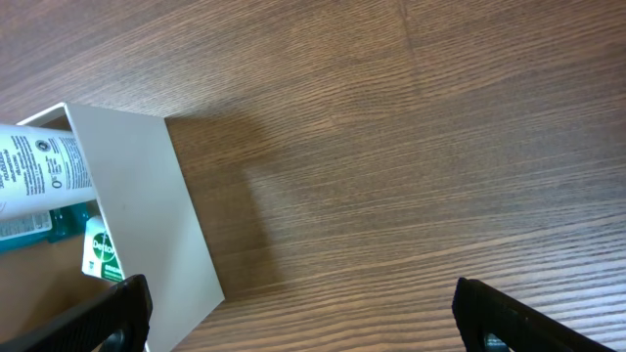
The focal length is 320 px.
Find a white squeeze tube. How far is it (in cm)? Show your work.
Pixel: (44, 175)
Opposite edges: (47, 129), (47, 210)
Size in pixels = 210 - 129 = 81 px
Physical size ≈ 5.4 cm
Distance = focal length · physical size / size in pixels = 320 · 5.4 / 81 = 21.3 cm
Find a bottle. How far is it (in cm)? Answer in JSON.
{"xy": [53, 225], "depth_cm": 29.2}
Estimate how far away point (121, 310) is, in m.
0.078
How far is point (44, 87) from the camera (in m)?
0.332
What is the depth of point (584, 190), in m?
0.237
